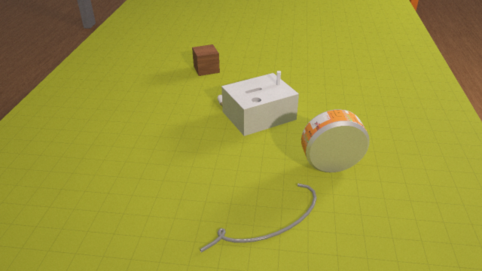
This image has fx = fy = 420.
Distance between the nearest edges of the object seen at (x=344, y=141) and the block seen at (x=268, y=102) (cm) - 9 cm
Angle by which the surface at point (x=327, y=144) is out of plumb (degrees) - 0 deg
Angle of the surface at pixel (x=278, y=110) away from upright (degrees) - 0 deg
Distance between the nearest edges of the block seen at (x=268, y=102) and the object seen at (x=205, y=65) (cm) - 13 cm
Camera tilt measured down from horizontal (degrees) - 36 deg
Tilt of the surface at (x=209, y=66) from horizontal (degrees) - 90 deg
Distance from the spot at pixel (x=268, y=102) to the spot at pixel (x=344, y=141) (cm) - 14 cm
